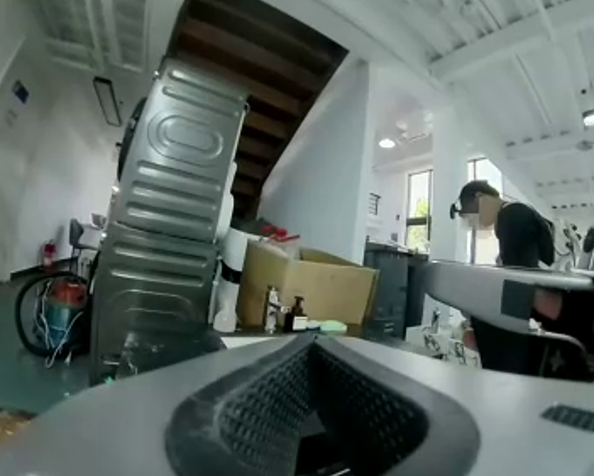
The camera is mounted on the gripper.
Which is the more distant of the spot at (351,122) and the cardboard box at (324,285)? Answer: the spot at (351,122)
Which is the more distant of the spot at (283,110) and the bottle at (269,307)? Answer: the spot at (283,110)
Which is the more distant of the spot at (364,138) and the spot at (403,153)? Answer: the spot at (403,153)
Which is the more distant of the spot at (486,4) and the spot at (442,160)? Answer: the spot at (442,160)
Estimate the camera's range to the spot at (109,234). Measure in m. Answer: 0.95 m
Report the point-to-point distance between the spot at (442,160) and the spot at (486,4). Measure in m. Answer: 1.26 m
